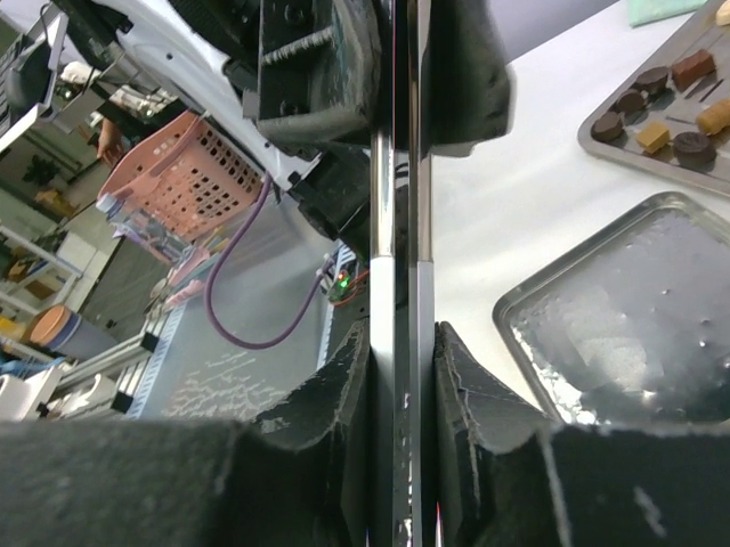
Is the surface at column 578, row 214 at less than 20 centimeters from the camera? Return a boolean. False
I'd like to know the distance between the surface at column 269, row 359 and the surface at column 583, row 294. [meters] Roughly 0.378 meters.
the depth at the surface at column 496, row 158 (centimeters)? Roughly 57.0 centimeters.
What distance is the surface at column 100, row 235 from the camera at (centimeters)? Roughly 468.3 centimeters.
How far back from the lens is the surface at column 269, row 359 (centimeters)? Roughly 61.0 centimeters.
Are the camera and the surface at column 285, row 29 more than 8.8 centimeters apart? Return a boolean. True
